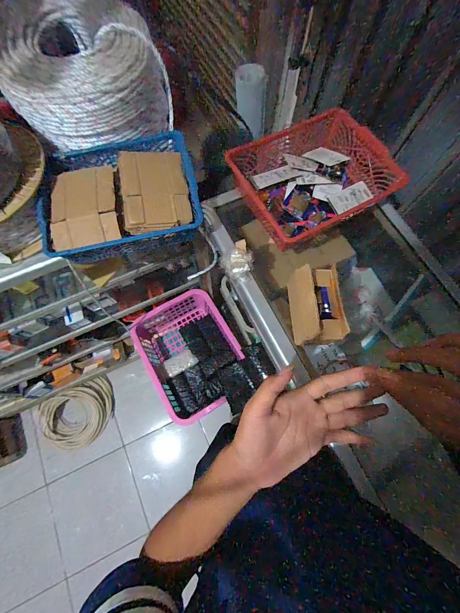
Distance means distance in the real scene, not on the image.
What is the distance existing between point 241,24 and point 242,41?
3.3 centimetres

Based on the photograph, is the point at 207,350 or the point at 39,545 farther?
the point at 39,545

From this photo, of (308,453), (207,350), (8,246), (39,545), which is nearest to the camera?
(308,453)

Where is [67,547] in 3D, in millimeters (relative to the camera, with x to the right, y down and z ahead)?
(-749, 1111, 1197)

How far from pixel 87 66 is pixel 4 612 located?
6.311ft

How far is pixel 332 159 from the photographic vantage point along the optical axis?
0.551 metres

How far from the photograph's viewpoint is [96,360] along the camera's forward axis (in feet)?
3.966

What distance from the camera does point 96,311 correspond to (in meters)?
0.902

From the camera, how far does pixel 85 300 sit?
87.0 centimetres

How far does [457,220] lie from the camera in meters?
0.461

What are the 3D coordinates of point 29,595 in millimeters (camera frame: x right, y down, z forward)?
(-865, 1247, 1117)

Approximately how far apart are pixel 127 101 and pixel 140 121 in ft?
0.137

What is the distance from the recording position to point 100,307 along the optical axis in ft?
2.986

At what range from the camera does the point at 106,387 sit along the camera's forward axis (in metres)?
1.360

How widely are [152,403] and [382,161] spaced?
140.2 cm

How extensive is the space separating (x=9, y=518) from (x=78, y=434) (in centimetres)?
43.0

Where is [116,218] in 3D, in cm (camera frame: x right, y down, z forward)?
(-21.0, -16.2, 47.8)

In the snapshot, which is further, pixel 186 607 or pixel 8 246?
pixel 8 246

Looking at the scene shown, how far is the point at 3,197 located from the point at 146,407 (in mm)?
1187

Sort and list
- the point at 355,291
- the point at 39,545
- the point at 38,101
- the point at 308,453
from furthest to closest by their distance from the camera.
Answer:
the point at 39,545
the point at 355,291
the point at 38,101
the point at 308,453

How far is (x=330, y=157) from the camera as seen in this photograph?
0.553 m

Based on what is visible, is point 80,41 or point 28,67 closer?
point 28,67

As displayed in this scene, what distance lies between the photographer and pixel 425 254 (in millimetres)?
523
